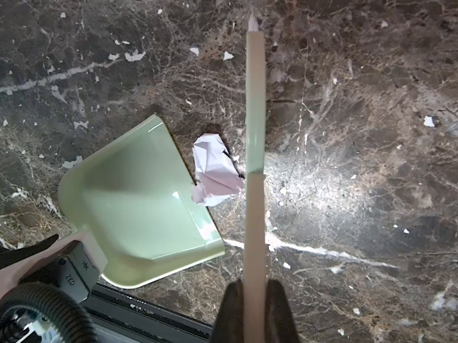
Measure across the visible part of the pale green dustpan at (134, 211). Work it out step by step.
Actual span ≈ 13.6 cm
Opposite edges: (103, 148), (166, 275)
Apparent span = √((166 − 103)² + (275 − 148)²) = 142 px
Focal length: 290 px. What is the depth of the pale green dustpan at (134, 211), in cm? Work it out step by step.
Distance from the camera = focal length × actual span / apparent span = 290 × 13.6 / 142 = 27.8 cm
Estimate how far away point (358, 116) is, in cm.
20.6
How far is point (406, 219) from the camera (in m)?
0.21
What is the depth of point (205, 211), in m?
0.27
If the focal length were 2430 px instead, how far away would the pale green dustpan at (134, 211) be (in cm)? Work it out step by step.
Distance from the camera = focal length × actual span / apparent span = 2430 × 13.6 / 142 = 232.7 cm
